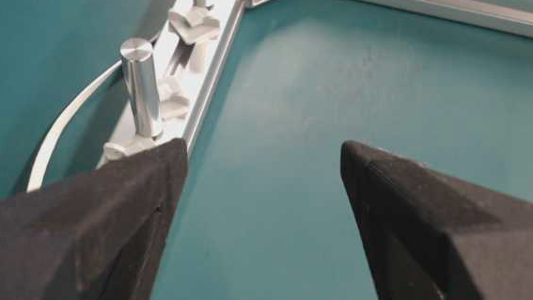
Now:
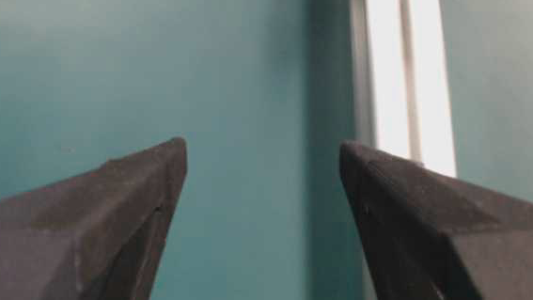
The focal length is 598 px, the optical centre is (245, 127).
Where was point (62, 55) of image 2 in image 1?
hidden
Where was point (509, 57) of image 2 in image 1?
out of view
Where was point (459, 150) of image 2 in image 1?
out of view
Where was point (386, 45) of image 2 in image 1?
out of view
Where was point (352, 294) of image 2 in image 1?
out of view
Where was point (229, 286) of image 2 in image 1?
out of view
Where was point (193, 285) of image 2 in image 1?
out of view
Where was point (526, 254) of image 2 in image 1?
on the gripper
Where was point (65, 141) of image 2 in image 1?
hidden
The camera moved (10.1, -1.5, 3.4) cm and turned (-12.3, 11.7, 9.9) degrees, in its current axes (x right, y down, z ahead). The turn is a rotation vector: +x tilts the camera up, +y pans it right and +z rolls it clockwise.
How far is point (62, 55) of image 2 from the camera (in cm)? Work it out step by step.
In image 1: hidden, so can't triangulate
Estimated depth ~ 25.3 cm
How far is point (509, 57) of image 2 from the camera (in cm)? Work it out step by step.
In image 1: out of view, so can't triangulate
Estimated depth ~ 28.8 cm
